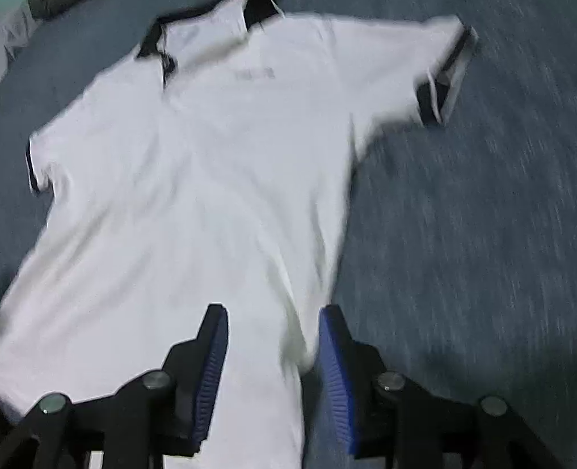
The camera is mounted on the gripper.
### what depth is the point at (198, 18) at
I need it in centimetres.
47.9 cm, roughly.

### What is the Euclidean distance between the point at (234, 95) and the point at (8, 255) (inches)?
Just about 17.3 in.

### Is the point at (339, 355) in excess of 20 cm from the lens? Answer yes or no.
No.

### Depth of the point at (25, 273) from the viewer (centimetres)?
It's about 36.5 cm away.

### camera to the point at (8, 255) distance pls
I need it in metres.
About 0.431 m from the camera.

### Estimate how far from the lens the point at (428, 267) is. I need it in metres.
Around 0.238 m.

